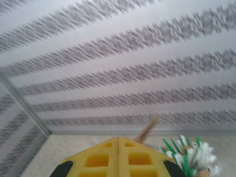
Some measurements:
(1) what depth is the surface at x=149, y=55 at
Solution: Around 54.0 centimetres
(2) Order the surface at x=38, y=110 and the surface at x=46, y=64 by distance to the camera: which is closest?
Solution: The surface at x=46, y=64
(3) Which is at a greater distance from the camera, the surface at x=13, y=104 or the surface at x=161, y=138?
Solution: The surface at x=13, y=104
(4) Camera distance of the surface at x=99, y=98?
Solution: Around 73.8 centimetres
